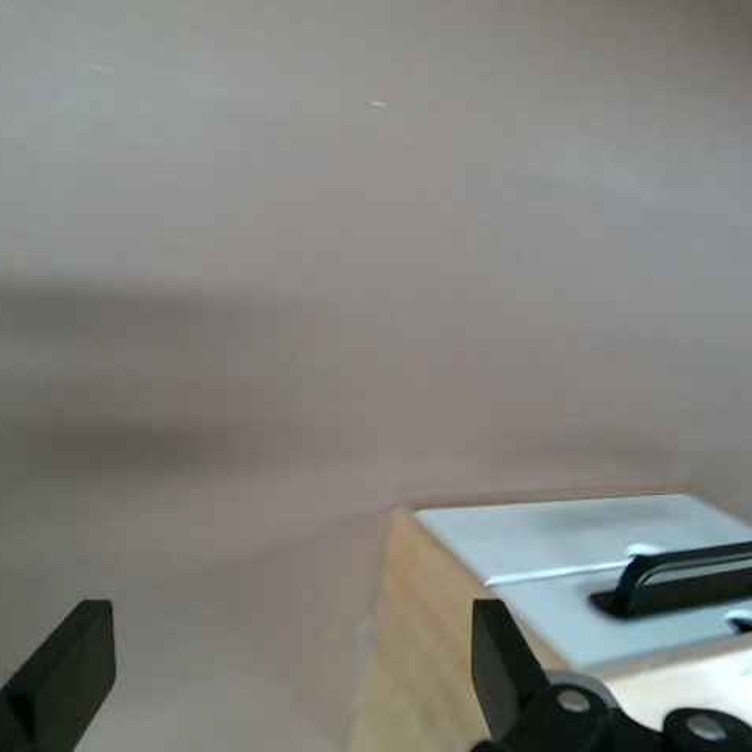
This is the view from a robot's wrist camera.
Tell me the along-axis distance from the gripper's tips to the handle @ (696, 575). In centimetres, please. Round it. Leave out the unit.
23
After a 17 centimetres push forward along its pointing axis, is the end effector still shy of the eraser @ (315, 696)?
No eraser in this image.
